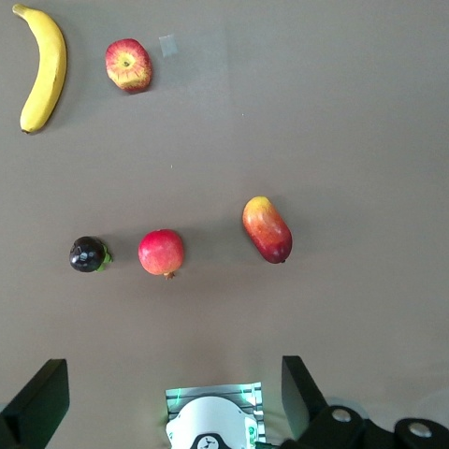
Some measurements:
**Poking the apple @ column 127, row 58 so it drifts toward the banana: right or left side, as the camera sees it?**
right

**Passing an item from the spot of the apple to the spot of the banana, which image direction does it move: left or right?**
left

